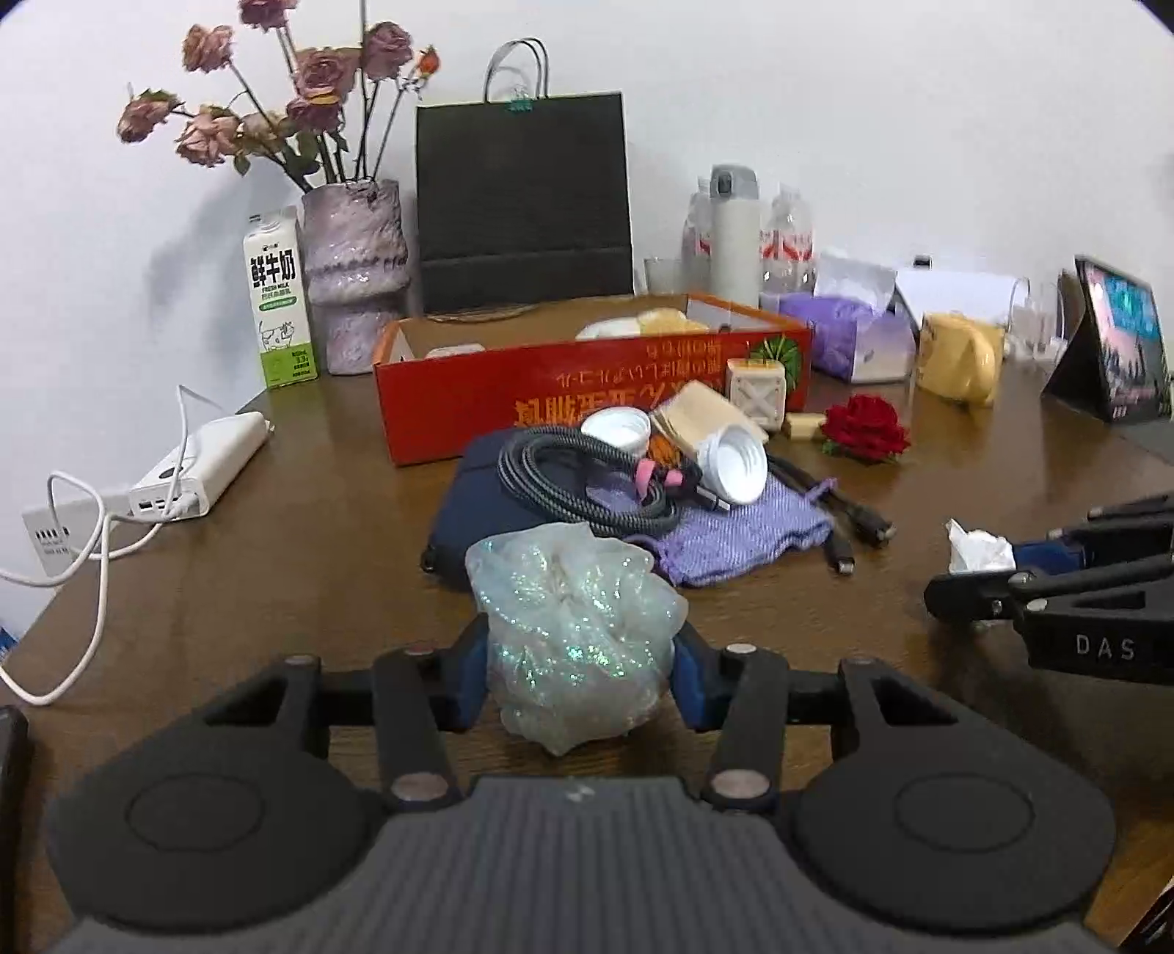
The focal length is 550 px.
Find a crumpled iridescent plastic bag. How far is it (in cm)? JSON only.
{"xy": [576, 630], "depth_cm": 12.3}
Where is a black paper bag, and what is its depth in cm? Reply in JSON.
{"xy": [524, 201], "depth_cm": 57.0}
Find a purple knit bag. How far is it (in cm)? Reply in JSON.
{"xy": [734, 528], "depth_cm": 25.2}
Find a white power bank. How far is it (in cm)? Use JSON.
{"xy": [202, 466], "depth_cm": 30.8}
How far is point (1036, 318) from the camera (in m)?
0.626
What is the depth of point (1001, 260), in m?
0.783
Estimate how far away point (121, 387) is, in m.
0.653
